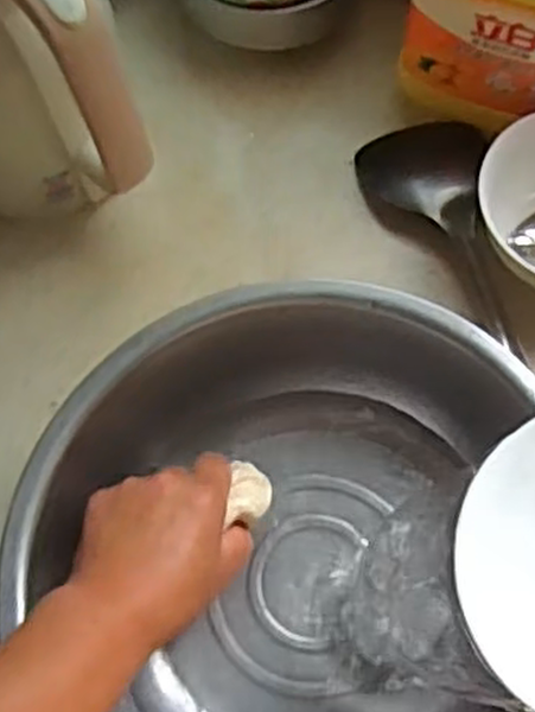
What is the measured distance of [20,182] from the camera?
626mm

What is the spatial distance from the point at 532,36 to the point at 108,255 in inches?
12.79

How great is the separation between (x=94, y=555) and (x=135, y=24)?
16.88 inches

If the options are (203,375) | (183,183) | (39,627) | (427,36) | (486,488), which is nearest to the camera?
(486,488)

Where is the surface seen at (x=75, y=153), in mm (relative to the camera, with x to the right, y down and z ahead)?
(-125, -134, 602)

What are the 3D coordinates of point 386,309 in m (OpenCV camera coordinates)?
(0.067, -0.027, 0.504)

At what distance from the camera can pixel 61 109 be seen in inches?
22.36

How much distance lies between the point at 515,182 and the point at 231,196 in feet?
0.68

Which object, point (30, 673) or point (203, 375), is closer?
point (30, 673)

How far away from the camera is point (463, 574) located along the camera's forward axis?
1.247 ft

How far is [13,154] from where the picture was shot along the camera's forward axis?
0.60 metres

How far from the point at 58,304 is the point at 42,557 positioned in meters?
0.21

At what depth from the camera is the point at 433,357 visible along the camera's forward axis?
0.50 metres

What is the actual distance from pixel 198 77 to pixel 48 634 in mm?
439

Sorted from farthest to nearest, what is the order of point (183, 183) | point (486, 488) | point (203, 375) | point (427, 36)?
point (183, 183)
point (427, 36)
point (203, 375)
point (486, 488)

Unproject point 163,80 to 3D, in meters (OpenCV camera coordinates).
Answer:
(-0.079, -0.212, 0.696)

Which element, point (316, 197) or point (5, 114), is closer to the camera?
point (5, 114)

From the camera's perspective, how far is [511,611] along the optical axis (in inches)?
14.75

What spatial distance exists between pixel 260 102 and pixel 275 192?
7.9 cm

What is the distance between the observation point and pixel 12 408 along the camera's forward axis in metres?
0.62

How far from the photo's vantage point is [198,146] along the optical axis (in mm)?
680

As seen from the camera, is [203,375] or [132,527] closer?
[132,527]

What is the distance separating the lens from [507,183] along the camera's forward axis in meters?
0.59
